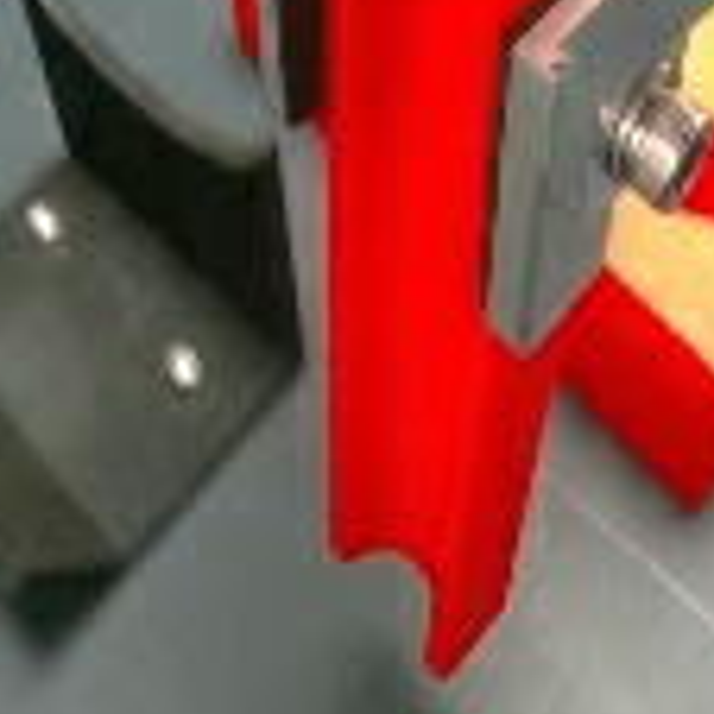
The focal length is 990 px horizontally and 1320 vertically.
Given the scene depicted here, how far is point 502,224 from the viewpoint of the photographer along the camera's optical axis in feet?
0.45

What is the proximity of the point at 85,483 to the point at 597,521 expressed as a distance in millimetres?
155

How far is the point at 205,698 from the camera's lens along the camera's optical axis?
0.900 ft

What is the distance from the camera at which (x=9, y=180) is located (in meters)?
0.38

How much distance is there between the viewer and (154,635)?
11.20 inches

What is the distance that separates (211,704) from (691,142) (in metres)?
0.20

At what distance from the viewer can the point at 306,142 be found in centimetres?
37.6

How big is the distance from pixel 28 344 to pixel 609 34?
0.25 m

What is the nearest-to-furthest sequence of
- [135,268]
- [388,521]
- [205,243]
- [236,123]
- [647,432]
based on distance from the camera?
1. [388,521]
2. [647,432]
3. [205,243]
4. [135,268]
5. [236,123]

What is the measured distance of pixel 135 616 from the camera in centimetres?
28.8

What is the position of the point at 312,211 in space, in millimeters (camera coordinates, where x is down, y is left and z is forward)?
(-40, 16, 359)

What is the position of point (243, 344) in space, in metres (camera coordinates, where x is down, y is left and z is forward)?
(-0.003, 0.037, 0.324)

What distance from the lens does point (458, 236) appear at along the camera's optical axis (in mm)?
167

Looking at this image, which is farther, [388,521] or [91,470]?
[91,470]

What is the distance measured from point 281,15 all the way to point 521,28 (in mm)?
44

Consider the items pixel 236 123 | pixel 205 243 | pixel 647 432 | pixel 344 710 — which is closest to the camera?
pixel 344 710

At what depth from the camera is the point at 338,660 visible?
10.92 inches

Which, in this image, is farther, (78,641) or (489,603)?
(78,641)

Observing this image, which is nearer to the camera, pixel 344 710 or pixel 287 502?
pixel 344 710

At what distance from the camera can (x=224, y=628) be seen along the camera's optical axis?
0.932 ft

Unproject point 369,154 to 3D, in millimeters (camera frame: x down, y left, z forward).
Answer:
(-26, -2, 166)

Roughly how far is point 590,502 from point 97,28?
0.839ft

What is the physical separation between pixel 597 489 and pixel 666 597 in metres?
0.03
